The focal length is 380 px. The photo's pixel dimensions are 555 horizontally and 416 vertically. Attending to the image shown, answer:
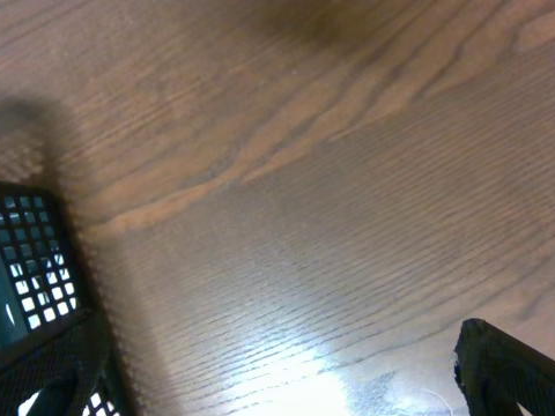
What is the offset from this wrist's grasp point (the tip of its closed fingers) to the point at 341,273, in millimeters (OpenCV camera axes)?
(49, 16, 194)

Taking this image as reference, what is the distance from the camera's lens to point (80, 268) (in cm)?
31.7

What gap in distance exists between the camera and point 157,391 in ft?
1.033

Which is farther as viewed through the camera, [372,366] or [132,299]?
[132,299]

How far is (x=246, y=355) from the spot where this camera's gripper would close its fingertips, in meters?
0.226

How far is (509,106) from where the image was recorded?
0.266 meters

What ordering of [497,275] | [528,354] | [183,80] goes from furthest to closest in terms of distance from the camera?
1. [183,80]
2. [497,275]
3. [528,354]

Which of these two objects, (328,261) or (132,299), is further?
(132,299)

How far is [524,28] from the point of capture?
263 millimetres

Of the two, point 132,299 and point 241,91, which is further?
point 132,299

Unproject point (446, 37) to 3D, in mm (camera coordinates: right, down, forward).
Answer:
(123, -124, 270)

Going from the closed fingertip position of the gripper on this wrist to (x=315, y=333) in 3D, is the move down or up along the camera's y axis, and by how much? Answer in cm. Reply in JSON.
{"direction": "down", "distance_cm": 6.4}

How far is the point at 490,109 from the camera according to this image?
26.8cm

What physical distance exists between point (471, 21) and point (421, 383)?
0.270 metres

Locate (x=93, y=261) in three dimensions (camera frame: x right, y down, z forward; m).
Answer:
(-0.156, 0.046, 0.317)

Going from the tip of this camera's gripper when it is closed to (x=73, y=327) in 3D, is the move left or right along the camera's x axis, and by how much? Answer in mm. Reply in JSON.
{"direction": "left", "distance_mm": 47}

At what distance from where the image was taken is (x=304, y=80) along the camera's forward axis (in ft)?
0.937

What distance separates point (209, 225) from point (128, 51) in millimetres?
157

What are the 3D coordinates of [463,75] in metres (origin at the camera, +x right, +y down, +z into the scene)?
(0.135, -0.096, 0.270)

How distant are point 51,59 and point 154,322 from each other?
23.8 cm

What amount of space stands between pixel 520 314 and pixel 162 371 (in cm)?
28.4

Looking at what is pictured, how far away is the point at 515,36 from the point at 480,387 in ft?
0.888

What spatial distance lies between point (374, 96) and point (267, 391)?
0.245 m

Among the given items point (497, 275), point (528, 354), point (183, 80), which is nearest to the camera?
point (528, 354)

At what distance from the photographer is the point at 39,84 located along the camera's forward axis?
31.6 centimetres

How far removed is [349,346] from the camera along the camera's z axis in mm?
291

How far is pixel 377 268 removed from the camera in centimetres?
28.5
